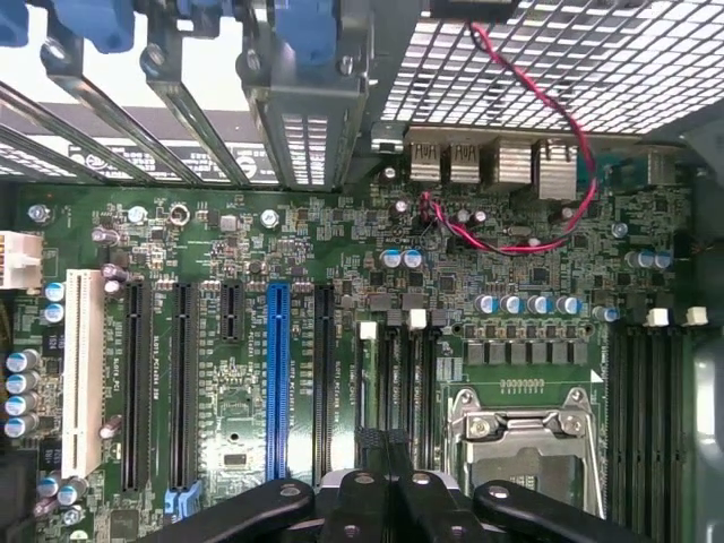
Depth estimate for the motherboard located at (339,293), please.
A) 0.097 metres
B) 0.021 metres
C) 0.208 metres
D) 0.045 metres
C
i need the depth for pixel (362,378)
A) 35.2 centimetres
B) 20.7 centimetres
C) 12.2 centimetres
B
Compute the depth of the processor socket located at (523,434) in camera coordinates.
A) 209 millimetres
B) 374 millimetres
A
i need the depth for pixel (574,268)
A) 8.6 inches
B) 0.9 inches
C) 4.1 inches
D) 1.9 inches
A
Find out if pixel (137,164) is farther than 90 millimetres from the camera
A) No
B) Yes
B
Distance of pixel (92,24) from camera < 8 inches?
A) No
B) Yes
B
